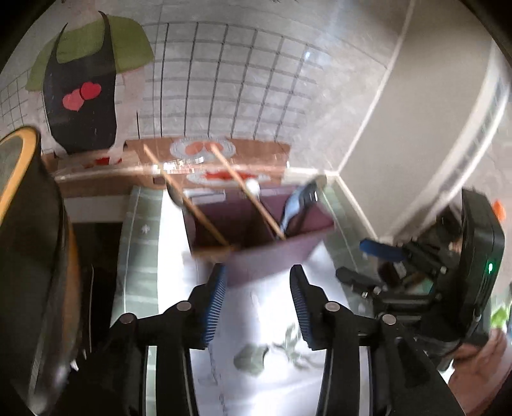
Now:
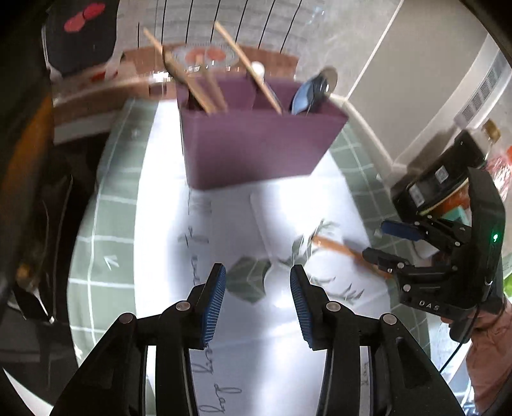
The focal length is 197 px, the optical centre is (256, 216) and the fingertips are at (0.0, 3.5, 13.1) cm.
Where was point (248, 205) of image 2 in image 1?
[249, 301]
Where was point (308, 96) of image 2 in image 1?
[299, 200]
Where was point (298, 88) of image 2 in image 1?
[290, 195]
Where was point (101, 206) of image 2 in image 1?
[128, 306]
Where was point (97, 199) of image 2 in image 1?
[123, 298]
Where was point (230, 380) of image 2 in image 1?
out of view
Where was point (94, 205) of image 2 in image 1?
[121, 301]
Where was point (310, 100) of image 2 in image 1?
[301, 205]
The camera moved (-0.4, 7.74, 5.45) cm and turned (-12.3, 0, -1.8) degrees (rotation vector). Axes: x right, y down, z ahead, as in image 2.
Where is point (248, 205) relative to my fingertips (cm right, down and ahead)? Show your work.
Match in image 1: (249, 301)
Lens distortion: too large to triangulate
Estimated depth ≈ 23.2 cm
Right of the camera = (x - centre x) * depth / focal length = (248 - 256) * 23.2 / 197 = -0.9 cm
Down from the camera = (y - centre y) * depth / focal length = (205 - 216) * 23.2 / 197 = -1.3 cm
Offset = (right, down, depth) - fingertips = (-0.9, -1.3, 23.2) - (0.0, 3.5, 13.1) = (-0.9, -4.8, 10.1) cm
Between the fingers? no
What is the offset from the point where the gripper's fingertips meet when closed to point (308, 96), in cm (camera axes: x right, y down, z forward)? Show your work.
Match in image 1: (299, 200)
Lens distortion: too large to triangulate
Estimated depth ≈ 21.4 cm
Right of the camera ≈ 6.6 cm
Down from the camera ≈ -15.4 cm
Offset = (right, down, depth) - fingertips = (6.6, -15.4, 21.4) - (0.0, 3.5, 13.1) = (6.6, -18.9, 8.3) cm
Between the fingers? no
